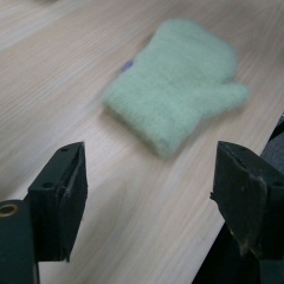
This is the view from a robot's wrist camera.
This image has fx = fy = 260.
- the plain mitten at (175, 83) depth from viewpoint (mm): 172
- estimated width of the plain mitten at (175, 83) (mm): 67
